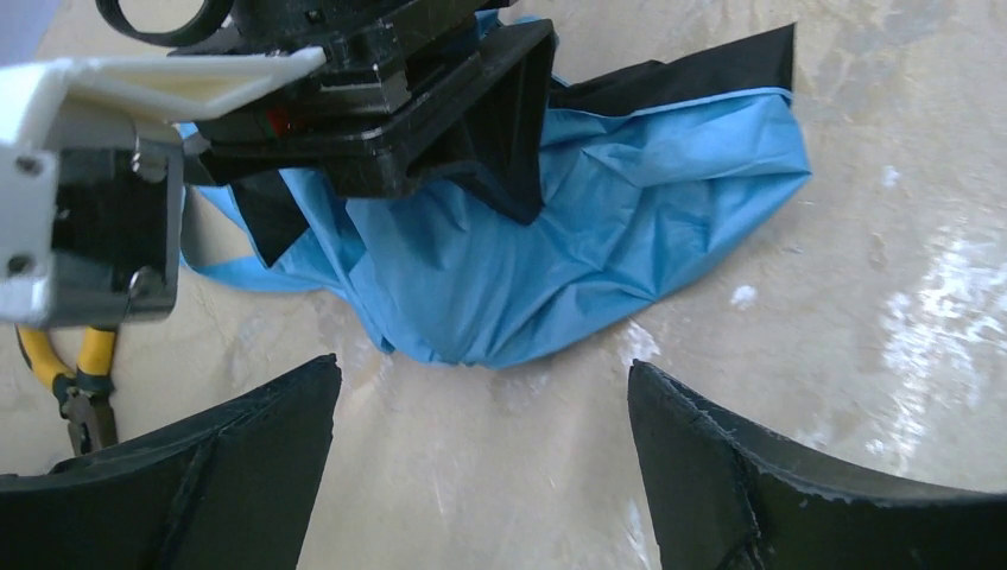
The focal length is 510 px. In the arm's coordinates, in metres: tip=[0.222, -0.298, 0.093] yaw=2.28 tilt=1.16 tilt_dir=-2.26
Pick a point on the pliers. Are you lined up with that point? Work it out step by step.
Pliers: pixel (82, 386)
Where the gripper would land if lowered vertically: (559, 394)
Offset right in the image ≈ -0.289 m
Offset up in the image ≈ 0.011 m
Image right, in the arm's axes = (cos(yaw), sin(yaw)) = (cos(2.28), sin(2.28)) = (-0.651, 0.759)
Image up, in the arm's axes = (-sin(yaw), cos(yaw)) = (-0.759, -0.651)
Move = offset right · image right + offset up · image up = -0.289 · (-0.651, 0.759) + 0.011 · (-0.759, -0.651) = (0.180, -0.227) m
Target = tip + move = (0.222, -0.298) + (0.180, -0.227) = (0.402, -0.525) m
Length of the move = √(0.180² + (-0.227)²) = 0.290 m
Lined up (within 0.02 m)? 0.290 ≥ 0.02, so no
